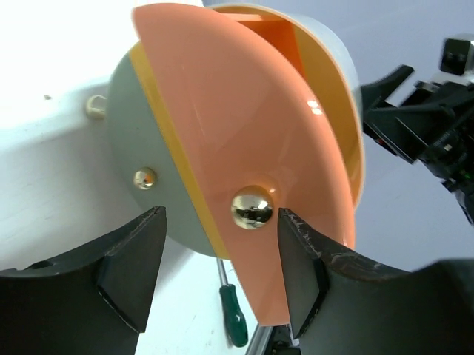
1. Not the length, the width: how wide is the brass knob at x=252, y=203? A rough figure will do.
approx. 22 mm
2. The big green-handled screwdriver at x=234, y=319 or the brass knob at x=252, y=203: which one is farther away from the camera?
the big green-handled screwdriver
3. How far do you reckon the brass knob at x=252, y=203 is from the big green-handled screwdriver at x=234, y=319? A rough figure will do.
approx. 376 mm
